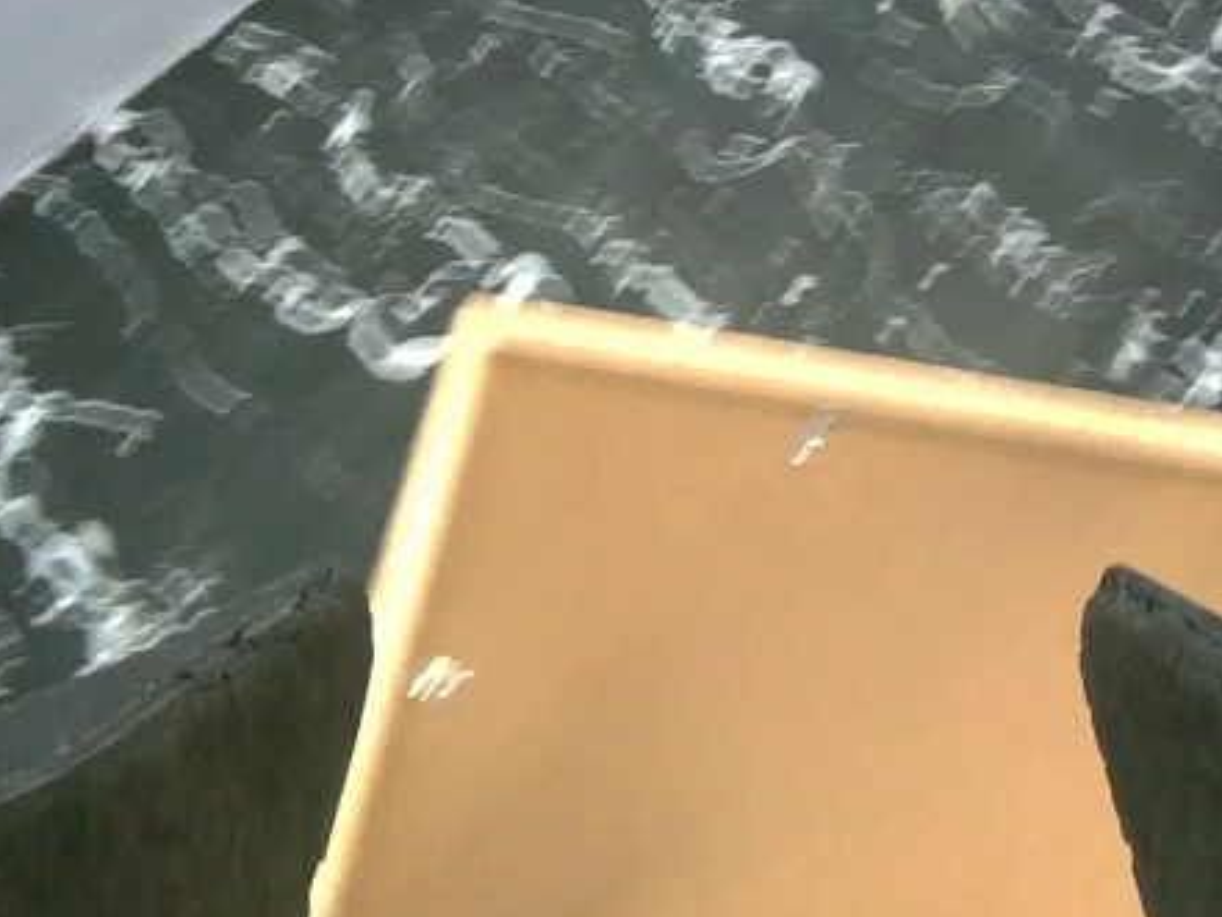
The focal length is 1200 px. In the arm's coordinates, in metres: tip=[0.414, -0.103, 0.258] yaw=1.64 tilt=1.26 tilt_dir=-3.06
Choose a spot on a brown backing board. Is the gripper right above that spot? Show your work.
Brown backing board: at (724, 871)
Going straight down, the gripper lands at: (751, 793)
Offset right in the image ≈ -0.009 m
Offset up in the image ≈ -0.022 m
Image right, in the arm's axes = (cos(yaw), sin(yaw)) = (cos(1.64), sin(1.64)) = (-0.069, 0.998)
Image up, in the arm's axes = (-sin(yaw), cos(yaw)) = (-0.998, -0.069)
Move = offset right × image right + offset up × image up = -0.009 × (-0.069, 0.998) + (-0.022) × (-0.998, -0.069) = (0.023, -0.007) m
Target = tip + move = (0.414, -0.103) + (0.023, -0.007) = (0.437, -0.110) m
Length of the move = √(0.023² + (-0.007)²) = 0.024 m
Lined up (within 0.02 m)? 0.024 ≥ 0.02, so no
